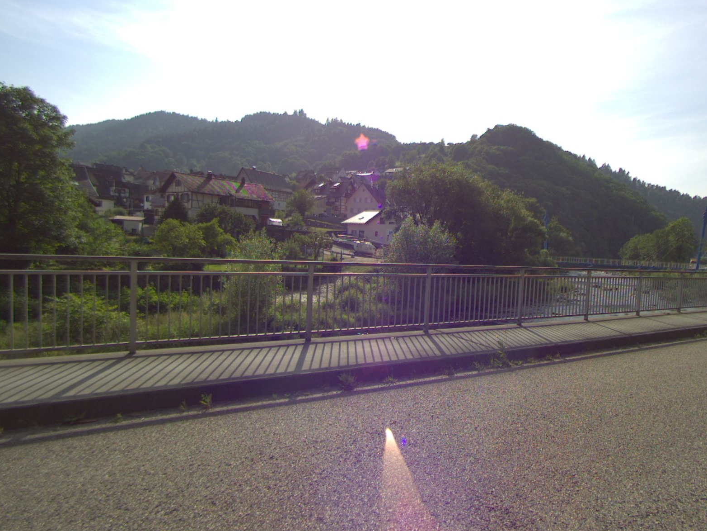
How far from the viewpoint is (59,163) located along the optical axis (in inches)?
1369

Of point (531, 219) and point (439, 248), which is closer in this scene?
point (439, 248)

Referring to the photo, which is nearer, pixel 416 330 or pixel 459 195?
pixel 416 330

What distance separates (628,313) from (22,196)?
3431cm

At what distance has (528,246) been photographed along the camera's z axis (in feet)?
216

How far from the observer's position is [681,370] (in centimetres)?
607

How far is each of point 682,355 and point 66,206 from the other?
3640 cm

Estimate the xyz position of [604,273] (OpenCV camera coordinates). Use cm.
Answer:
(635, 20, 1083)

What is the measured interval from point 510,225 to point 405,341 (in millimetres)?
65257

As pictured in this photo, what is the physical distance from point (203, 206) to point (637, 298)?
5815cm

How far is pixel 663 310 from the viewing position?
11814 mm

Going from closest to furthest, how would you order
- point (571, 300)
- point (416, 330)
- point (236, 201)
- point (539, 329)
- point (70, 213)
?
point (416, 330), point (539, 329), point (571, 300), point (70, 213), point (236, 201)

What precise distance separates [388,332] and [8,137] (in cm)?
3174

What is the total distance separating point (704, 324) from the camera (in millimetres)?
10440

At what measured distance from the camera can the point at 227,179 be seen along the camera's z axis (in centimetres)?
7806

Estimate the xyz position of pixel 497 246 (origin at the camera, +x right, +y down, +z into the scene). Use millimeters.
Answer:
(20785, -2584, 62599)

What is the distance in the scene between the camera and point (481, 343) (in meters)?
6.75

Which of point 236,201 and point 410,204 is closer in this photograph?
point 410,204

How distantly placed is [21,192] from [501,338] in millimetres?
33118

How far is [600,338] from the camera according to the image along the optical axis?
8.22m

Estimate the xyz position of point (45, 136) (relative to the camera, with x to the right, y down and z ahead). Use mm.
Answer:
(-20407, -8244, 31176)

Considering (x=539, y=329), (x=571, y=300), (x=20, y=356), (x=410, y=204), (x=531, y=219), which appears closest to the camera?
(x=539, y=329)

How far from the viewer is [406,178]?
60537 millimetres
